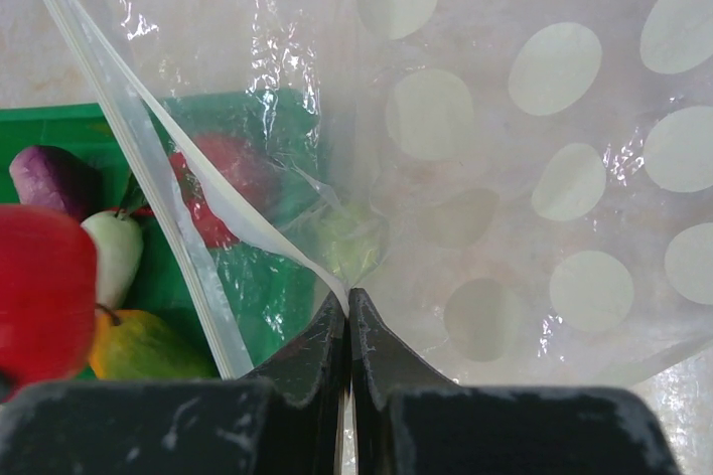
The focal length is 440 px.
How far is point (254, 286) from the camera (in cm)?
29.4
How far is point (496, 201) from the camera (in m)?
0.271
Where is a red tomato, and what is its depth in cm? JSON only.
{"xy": [14, 253], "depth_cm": 16.1}
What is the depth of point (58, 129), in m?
0.383
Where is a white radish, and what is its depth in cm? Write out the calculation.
Pixel: (113, 228)
Edge pixels: (108, 211), (125, 297)
Size in the image = √((125 - 108)² + (297 - 211)²) = 88 px
Real size ≈ 7.2 cm
Distance = focal length · real size / size in the image = 440 · 7.2 / 88 = 36.0 cm
